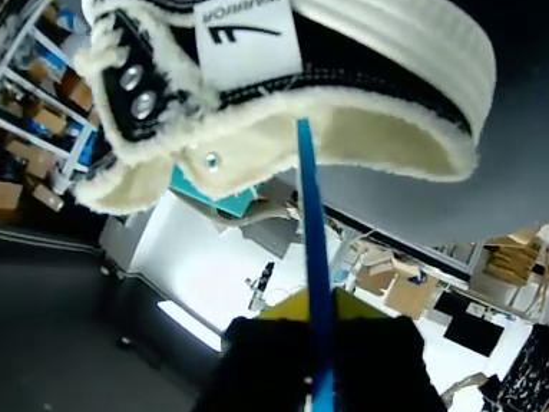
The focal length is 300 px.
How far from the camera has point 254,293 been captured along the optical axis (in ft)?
6.901

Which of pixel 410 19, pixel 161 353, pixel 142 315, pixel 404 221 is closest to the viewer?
pixel 410 19

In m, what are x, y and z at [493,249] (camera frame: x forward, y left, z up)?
(2.333, -2.087, -0.481)

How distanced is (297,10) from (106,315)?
16.171 ft

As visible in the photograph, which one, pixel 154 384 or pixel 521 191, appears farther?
pixel 154 384

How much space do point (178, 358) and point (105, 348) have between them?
1091mm

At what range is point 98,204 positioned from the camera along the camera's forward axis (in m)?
0.139

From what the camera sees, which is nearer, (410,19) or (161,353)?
(410,19)

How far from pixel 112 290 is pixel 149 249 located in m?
0.971

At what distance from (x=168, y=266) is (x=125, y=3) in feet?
15.494

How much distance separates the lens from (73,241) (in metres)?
3.969

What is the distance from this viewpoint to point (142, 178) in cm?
16.1

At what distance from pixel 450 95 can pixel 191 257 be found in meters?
4.466

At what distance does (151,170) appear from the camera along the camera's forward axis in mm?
162

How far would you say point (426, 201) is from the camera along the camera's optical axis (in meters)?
0.320

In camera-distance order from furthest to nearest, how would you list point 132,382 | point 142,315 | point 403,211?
point 142,315, point 132,382, point 403,211

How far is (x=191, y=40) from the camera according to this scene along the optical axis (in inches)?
3.96

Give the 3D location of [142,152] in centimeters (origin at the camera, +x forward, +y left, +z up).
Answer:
(9.5, 4.5, 1.7)

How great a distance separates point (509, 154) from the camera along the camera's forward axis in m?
0.140

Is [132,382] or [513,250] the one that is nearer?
[513,250]

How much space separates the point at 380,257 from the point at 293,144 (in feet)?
5.123

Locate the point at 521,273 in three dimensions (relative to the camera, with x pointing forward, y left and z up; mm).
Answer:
(2142, -2332, -743)

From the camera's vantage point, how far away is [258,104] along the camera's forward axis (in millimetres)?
90
